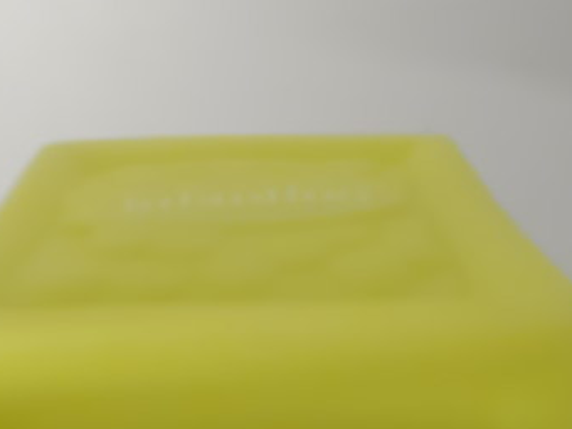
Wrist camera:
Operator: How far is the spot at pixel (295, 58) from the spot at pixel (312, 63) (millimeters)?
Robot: Looks like 7mm.
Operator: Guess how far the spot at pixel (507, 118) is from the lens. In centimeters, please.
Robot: 36.6cm or so.
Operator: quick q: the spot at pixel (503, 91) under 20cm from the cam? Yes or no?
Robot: No.
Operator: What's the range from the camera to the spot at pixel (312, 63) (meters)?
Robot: I'd estimate 0.356m.
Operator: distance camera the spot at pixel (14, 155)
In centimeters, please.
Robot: 36.9cm, roughly.
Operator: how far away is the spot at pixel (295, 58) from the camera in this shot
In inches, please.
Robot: Around 14.0in.
